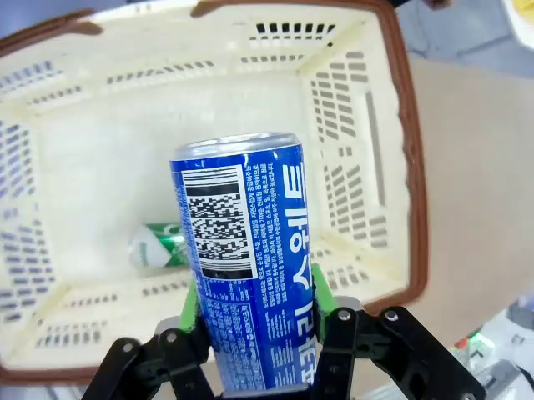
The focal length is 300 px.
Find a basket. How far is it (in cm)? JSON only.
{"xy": [104, 91], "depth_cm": 31.0}
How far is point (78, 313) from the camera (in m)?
0.269
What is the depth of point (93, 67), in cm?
22.8
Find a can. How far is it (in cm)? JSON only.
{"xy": [239, 185], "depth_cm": 9.7}
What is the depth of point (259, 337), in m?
0.110
